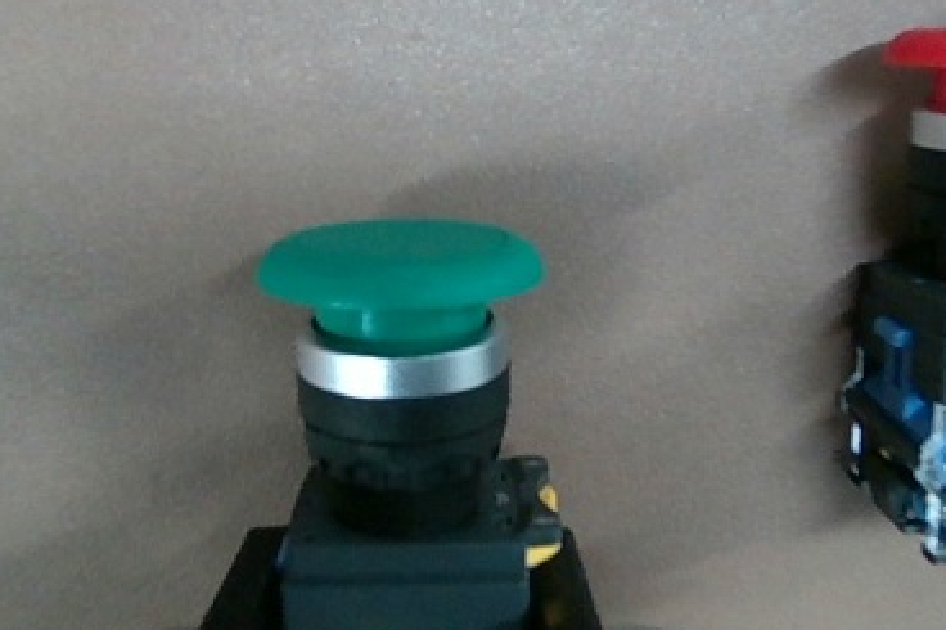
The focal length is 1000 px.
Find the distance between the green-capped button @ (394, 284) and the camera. 121 mm
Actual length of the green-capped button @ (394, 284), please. 34 mm
